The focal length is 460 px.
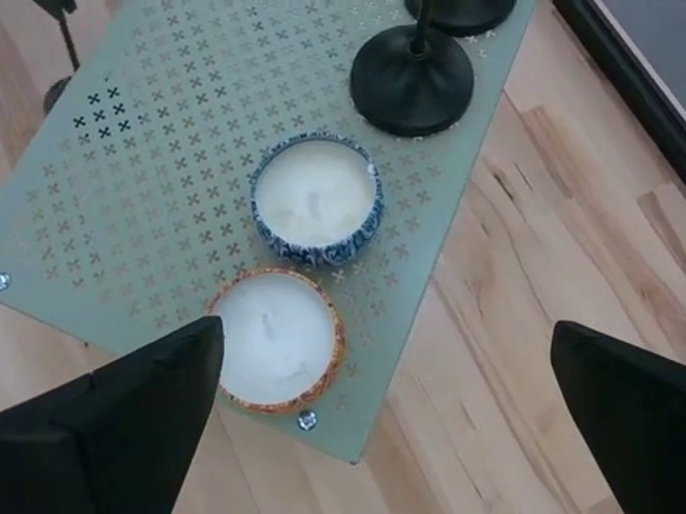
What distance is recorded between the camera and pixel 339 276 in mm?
234

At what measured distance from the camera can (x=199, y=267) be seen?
237 millimetres

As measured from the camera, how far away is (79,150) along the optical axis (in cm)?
25.3

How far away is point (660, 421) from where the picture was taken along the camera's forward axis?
0.074 meters

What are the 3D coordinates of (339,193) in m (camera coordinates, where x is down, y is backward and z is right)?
(-0.029, -0.214, -0.002)

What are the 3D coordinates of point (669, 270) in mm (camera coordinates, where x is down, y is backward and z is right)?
(11, -385, 276)

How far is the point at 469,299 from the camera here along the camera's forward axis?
1.255ft

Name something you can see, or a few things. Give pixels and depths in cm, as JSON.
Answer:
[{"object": "orange-rimmed tin candle", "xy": [275, 340], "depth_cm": 19.7}, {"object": "blue-patterned tin candle", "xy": [316, 199], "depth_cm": 21.2}]

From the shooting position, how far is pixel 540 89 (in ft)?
1.414

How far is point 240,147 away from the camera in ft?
0.830

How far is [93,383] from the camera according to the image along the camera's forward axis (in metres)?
0.070

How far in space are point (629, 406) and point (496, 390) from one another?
30.2 centimetres

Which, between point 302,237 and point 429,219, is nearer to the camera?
point 302,237

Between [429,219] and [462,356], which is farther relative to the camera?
[462,356]

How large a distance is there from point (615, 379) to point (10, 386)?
0.432 m

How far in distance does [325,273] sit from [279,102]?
0.333 ft

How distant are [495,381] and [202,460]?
0.774 feet

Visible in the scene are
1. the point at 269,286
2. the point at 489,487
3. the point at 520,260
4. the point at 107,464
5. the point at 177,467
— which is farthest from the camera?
the point at 520,260
